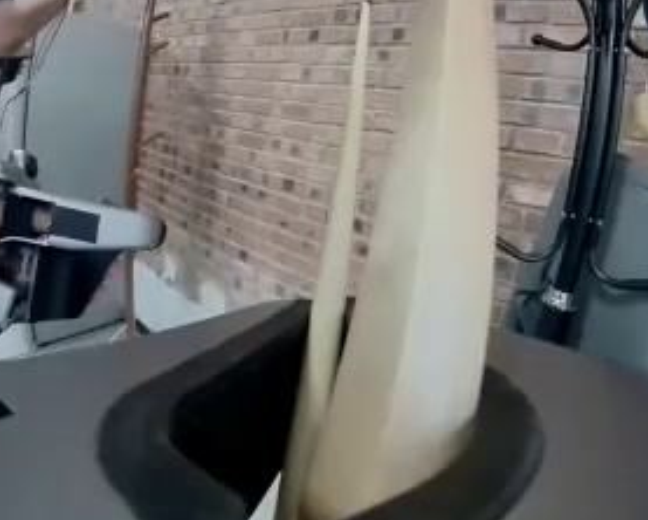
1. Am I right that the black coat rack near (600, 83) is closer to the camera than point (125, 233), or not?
nope
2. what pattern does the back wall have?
Brickwork with scattered darker bricks
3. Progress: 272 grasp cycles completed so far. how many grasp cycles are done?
272 grasp cycles have been completed.
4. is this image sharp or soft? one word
Soft
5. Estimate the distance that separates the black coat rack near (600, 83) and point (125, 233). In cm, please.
58.0
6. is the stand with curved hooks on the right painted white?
No, it's black
